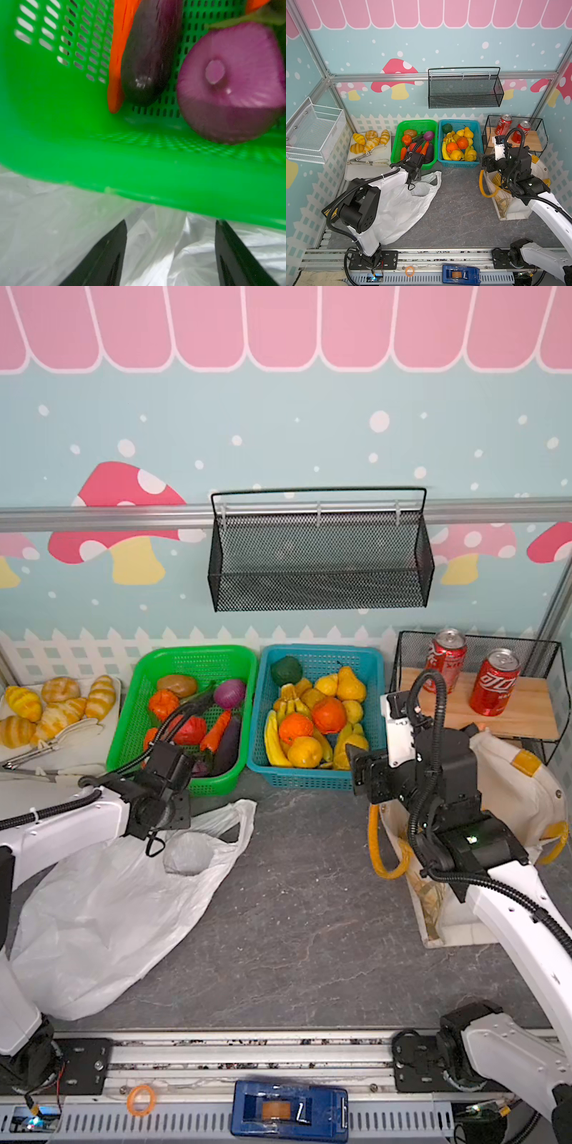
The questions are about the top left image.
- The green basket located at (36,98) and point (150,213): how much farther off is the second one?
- About 4.8 centimeters.
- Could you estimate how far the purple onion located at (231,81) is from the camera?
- About 7.7 centimeters.
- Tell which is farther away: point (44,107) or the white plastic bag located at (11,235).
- The white plastic bag located at (11,235).
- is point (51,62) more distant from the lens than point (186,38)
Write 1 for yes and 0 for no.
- 0
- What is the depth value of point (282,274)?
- About 9.8 centimeters.
